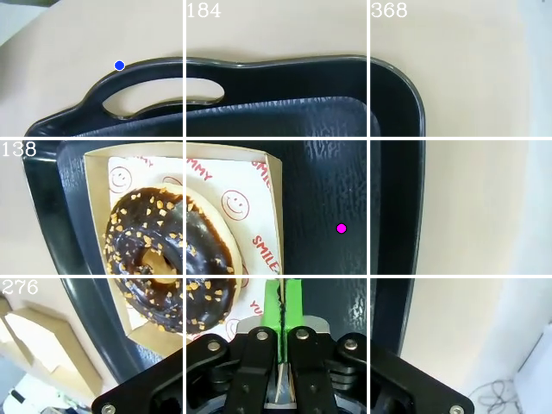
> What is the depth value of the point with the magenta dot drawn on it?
Roughly 18.7 cm.
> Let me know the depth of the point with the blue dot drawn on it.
17.1 cm or so.
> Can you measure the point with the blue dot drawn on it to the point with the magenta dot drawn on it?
The distance is about 17.9 cm.
